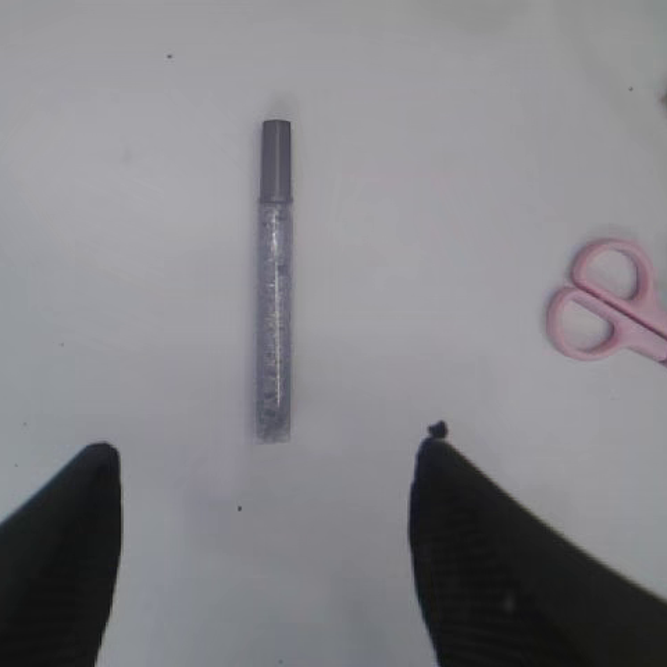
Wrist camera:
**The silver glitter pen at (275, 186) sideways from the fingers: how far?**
Right by 5 mm.

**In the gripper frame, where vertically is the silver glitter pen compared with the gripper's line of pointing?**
Up by 26 mm.

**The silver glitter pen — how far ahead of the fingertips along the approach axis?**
167 mm.

